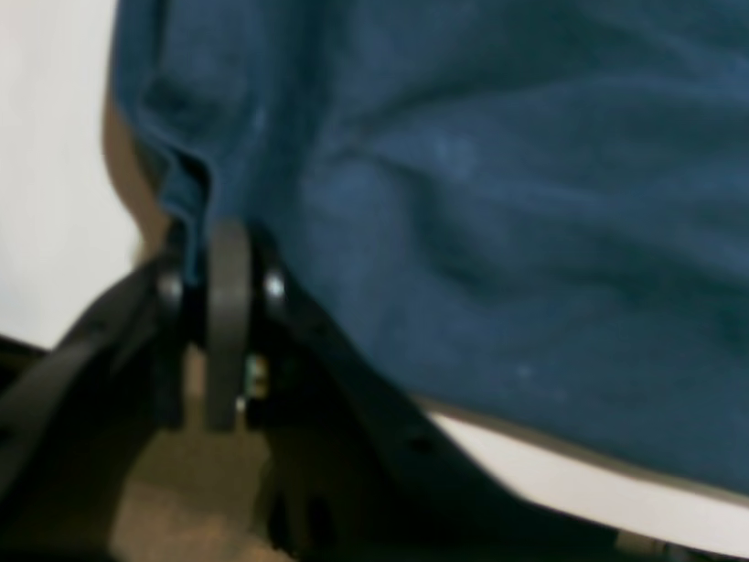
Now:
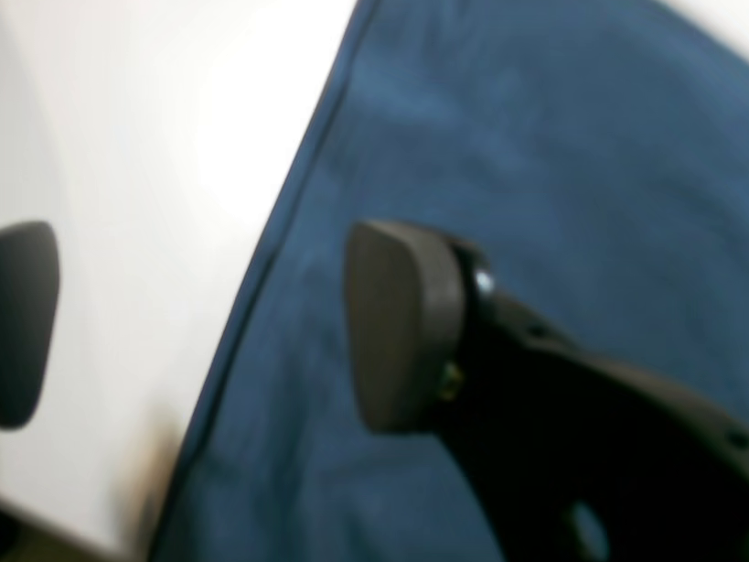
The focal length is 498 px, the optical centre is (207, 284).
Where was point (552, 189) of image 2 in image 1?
out of view
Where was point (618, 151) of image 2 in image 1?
out of view
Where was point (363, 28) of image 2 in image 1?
out of view
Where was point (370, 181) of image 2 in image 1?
out of view
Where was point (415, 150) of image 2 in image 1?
out of view
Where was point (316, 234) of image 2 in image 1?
out of view
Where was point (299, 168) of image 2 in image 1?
out of view
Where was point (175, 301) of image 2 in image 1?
out of view
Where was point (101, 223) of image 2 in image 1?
out of view
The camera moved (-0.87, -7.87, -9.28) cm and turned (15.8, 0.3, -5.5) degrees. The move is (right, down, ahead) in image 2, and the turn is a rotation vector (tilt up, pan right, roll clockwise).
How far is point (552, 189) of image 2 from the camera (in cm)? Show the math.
Match in image 1: out of view, so can't triangulate
Estimated depth: about 23.5 cm
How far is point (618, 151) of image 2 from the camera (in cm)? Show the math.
Match in image 1: out of view, so can't triangulate
Estimated depth: about 23.9 cm
